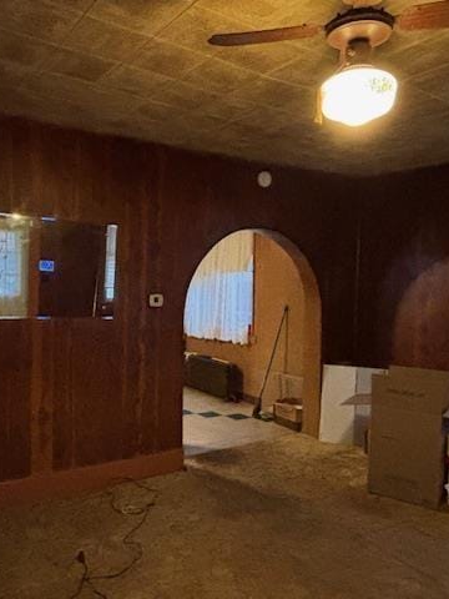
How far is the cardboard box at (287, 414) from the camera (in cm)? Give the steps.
Edge pixels: (293, 398), (293, 430)
True span ≈ 32.0 cm
Apparent span = 430 − 398 = 32 px
Focal length ≈ 480 px
Depth = focal length × true span ÷ apparent span = 480 × 32.0 ÷ 32 = 480.0 cm
